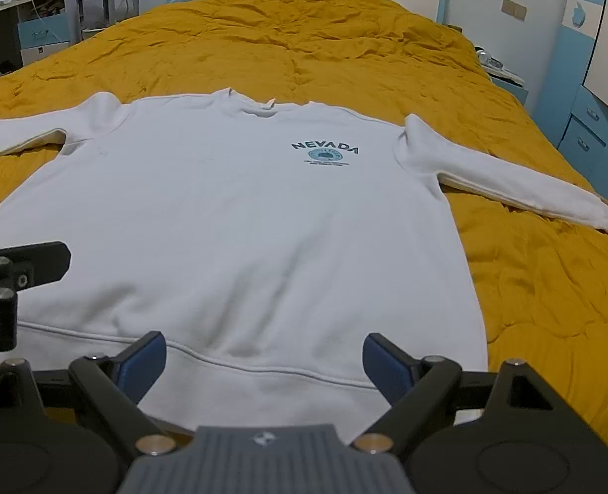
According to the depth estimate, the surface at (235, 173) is 42.2 centimetres from the camera.
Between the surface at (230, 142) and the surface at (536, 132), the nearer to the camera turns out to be the surface at (230, 142).
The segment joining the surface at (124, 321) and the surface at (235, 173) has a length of 24.9 centimetres.
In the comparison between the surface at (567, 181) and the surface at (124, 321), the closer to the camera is the surface at (124, 321).
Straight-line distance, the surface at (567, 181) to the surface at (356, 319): 62.4 centimetres.
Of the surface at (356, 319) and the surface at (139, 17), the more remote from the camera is the surface at (139, 17).
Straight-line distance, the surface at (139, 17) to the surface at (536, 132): 139.8 centimetres.
